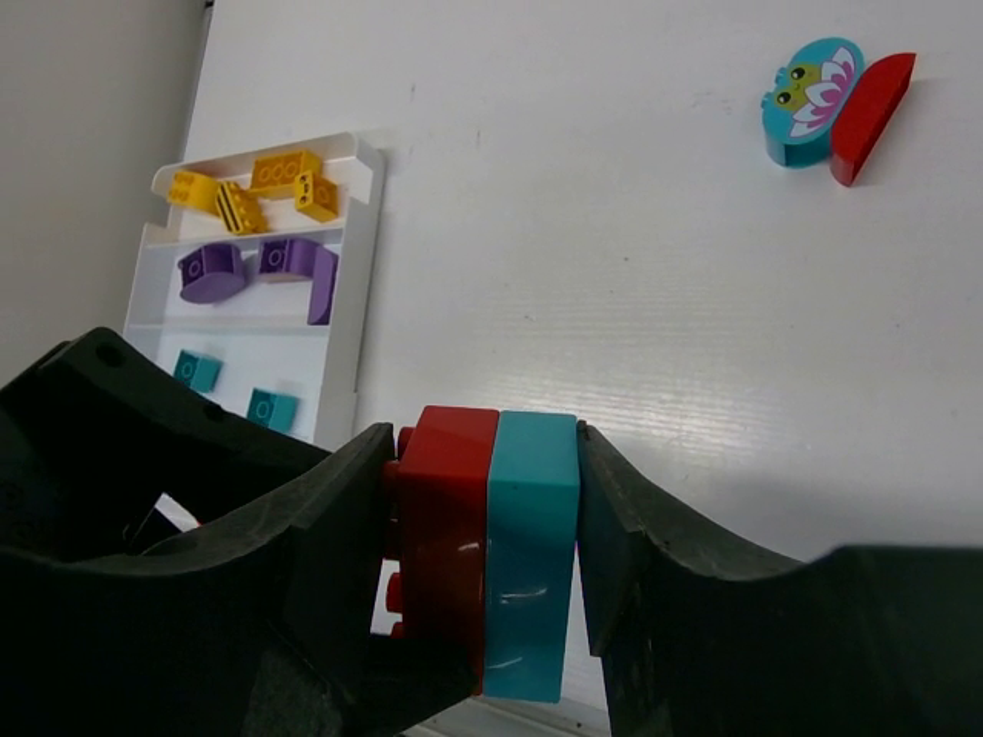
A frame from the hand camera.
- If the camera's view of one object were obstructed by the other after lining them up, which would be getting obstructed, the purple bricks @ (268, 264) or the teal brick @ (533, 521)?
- the purple bricks
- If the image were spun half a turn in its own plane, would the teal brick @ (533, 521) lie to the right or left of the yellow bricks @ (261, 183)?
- left
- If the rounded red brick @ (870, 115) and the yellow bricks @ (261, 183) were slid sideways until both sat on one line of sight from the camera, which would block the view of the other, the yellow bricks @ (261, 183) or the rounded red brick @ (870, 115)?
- the rounded red brick
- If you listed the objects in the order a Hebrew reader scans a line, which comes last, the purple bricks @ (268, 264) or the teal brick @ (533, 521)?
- the purple bricks
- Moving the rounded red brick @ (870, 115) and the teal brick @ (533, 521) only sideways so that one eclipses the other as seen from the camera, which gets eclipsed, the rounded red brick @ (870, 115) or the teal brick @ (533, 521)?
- the rounded red brick
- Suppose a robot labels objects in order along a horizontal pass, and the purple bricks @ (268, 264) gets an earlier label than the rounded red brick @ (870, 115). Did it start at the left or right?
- left
